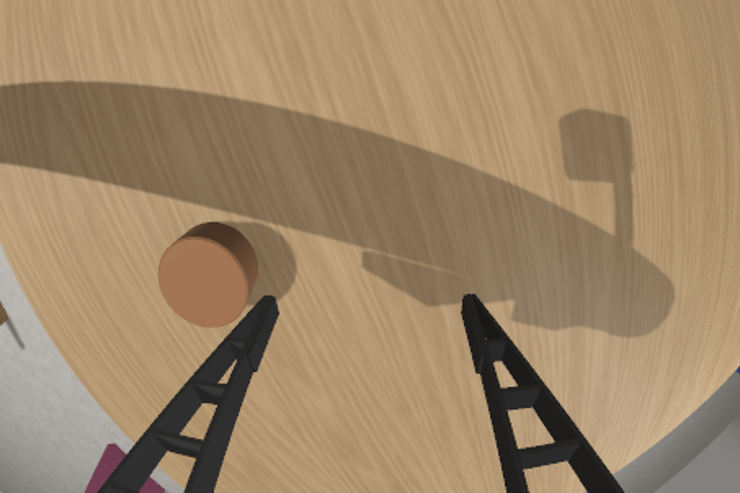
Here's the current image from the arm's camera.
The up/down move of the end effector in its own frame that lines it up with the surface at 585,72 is 9.5 cm up.
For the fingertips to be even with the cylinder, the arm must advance 2.0 cm.
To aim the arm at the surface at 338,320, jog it 2.2 cm left and 5.1 cm down.
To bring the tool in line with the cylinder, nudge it left.
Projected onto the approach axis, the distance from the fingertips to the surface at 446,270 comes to 6.5 cm.
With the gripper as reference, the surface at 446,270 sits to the right.
